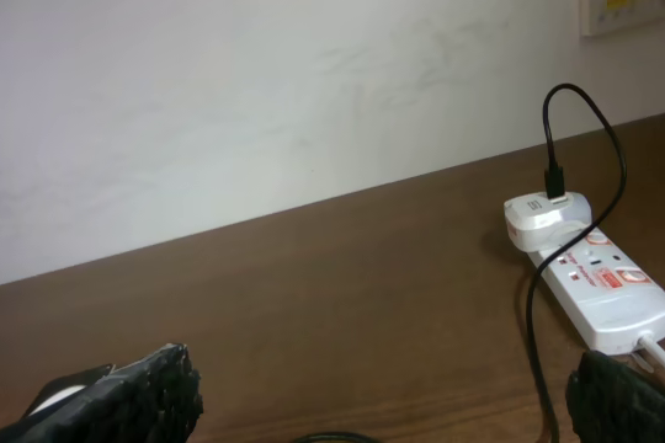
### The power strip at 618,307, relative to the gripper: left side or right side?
right

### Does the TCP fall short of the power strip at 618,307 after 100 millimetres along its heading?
Yep.

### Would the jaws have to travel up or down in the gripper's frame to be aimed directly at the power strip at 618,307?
Down.

